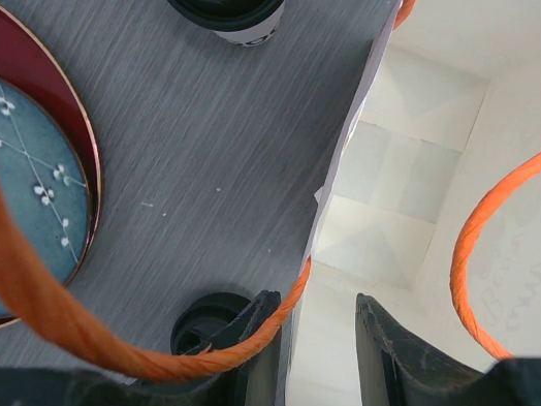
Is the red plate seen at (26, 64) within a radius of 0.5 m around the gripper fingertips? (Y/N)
Y.

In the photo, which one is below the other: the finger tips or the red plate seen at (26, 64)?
The finger tips.

